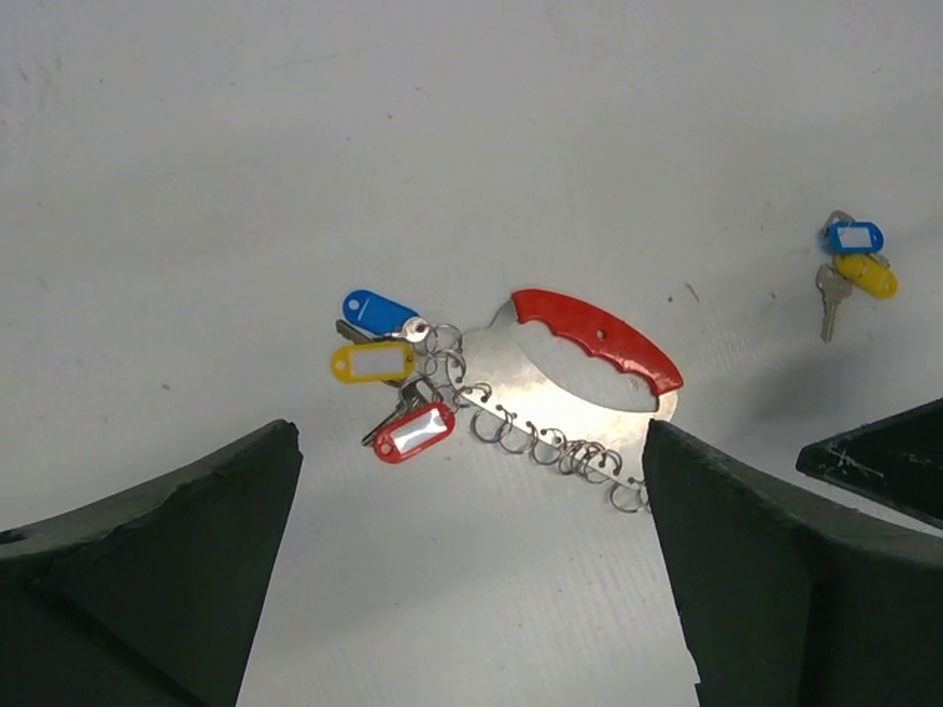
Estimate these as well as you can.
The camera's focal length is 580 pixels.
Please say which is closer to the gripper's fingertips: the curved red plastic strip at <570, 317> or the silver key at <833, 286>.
curved red plastic strip

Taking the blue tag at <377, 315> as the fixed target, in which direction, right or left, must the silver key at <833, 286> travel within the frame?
left

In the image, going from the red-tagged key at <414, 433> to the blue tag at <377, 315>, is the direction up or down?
up

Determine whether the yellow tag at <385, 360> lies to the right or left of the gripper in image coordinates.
left

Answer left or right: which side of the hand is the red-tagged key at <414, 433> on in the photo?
left

